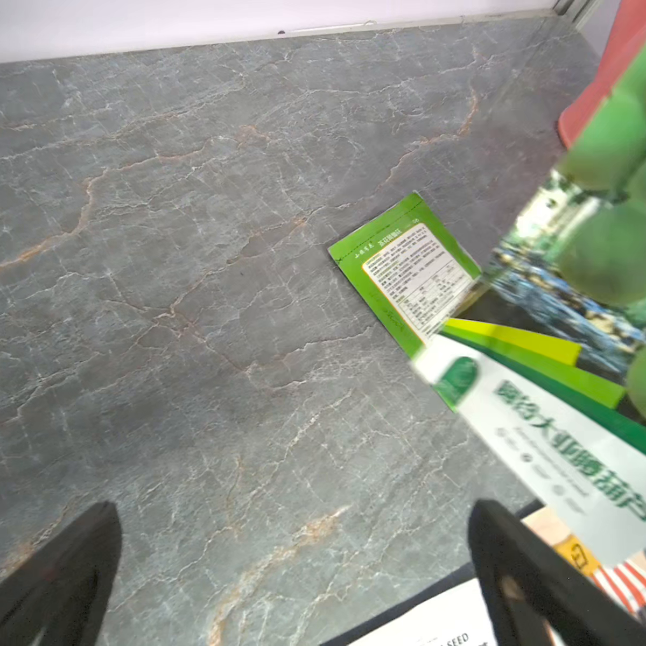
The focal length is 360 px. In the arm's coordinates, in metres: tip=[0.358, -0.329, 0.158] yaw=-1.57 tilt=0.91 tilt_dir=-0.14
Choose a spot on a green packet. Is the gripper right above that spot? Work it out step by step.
Green packet: at (402, 261)
Going straight down, the gripper lands at: (246, 508)
Offset right in the picture ≈ 0.119 m
Offset up in the picture ≈ 0.170 m
Picture right, in the arm's axes = (cos(yaw), sin(yaw)) = (cos(-1.57), sin(-1.57)) = (0.001, -1.000)
Picture up, in the arm's axes = (-sin(yaw), cos(yaw)) = (1.000, 0.001)
Move = offset right × picture right + offset up × picture up = 0.119 × (0.001, -1.000) + 0.170 × (1.000, 0.001) = (0.170, -0.119) m
Goal = tip + move = (0.358, -0.329) + (0.170, -0.119) = (0.528, -0.448) m
Length of the move = √(0.170² + (-0.119)²) = 0.208 m
Lined up (within 0.02 m)? 0.208 ≥ 0.02, so no
